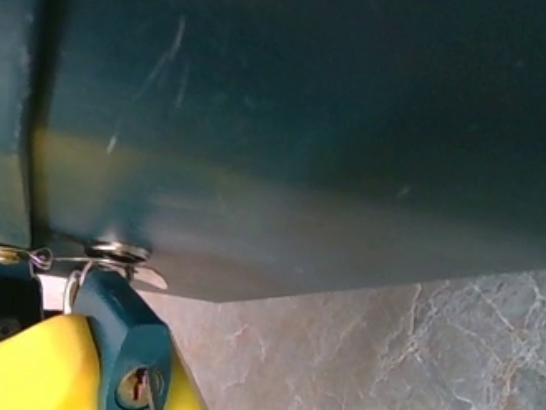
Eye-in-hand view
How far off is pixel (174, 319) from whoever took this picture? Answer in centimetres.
About 48.6 cm
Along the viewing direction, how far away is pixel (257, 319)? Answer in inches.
About 12.1 in
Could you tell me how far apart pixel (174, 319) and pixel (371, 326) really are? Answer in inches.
About 11.9 in
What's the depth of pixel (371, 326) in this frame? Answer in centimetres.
About 20.9 cm
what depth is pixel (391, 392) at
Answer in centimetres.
About 20.2 cm
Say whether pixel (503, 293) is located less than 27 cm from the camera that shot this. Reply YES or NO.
YES
